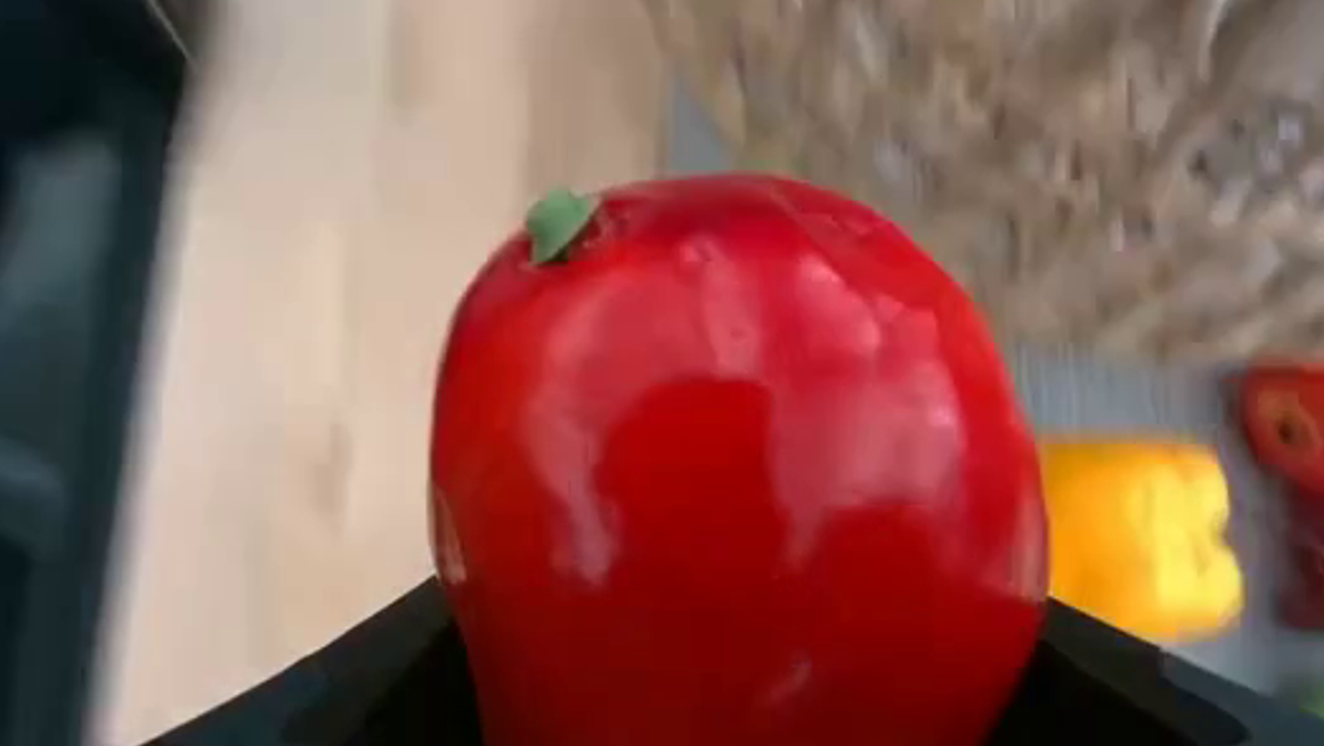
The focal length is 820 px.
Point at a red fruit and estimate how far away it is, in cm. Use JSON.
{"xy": [736, 468], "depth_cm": 6.4}
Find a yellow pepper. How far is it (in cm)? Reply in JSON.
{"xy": [1137, 496], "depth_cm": 22.1}
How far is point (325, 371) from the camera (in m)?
0.249
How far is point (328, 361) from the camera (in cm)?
25.0
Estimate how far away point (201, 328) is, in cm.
24.3
